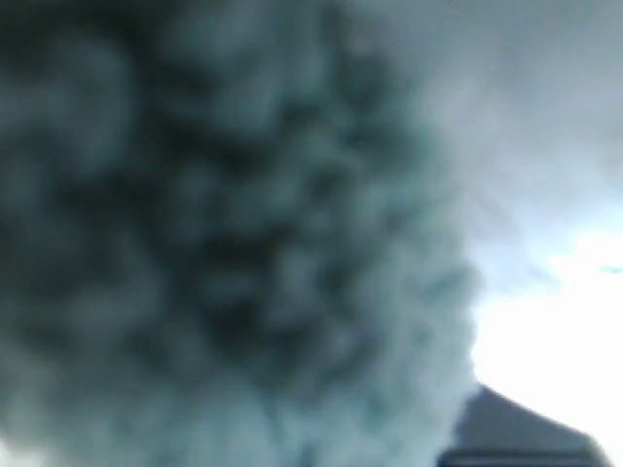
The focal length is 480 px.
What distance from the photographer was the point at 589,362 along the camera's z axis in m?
0.185

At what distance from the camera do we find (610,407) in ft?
0.603

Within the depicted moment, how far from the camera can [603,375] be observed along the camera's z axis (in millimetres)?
186
